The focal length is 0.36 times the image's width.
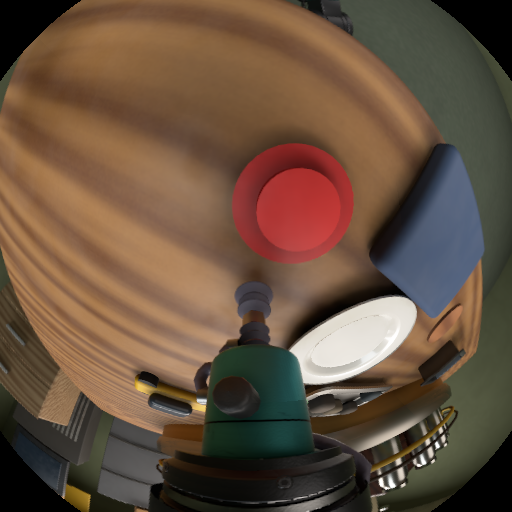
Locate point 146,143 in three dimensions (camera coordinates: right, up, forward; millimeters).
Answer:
(-56, 57, 71)

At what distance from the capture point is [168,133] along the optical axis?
0.070 meters

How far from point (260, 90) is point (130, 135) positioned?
0.069m

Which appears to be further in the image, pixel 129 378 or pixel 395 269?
pixel 129 378

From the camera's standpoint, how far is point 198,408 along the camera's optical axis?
0.695 ft

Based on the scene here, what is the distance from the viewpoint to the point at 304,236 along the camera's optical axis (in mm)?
83

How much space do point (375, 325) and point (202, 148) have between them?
18.4 centimetres

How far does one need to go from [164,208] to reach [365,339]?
0.195m

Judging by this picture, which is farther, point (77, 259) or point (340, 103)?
point (77, 259)

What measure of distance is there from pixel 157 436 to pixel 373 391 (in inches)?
103.71

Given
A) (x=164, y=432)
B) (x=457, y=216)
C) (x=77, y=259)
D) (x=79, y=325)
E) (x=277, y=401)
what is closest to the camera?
(x=277, y=401)

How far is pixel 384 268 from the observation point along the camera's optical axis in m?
0.088

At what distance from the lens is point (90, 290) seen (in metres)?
0.118

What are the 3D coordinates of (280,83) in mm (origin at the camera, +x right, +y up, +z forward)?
(11, 80, 60)

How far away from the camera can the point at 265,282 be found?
113mm

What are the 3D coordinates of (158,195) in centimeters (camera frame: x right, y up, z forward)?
(-5.1, 3.2, 8.6)

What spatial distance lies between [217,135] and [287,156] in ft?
0.112

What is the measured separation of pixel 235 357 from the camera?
0.200ft

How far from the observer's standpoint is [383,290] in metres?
0.122

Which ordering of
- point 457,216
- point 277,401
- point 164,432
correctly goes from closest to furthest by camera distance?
point 277,401, point 457,216, point 164,432

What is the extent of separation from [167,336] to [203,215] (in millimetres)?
116

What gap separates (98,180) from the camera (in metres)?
0.077
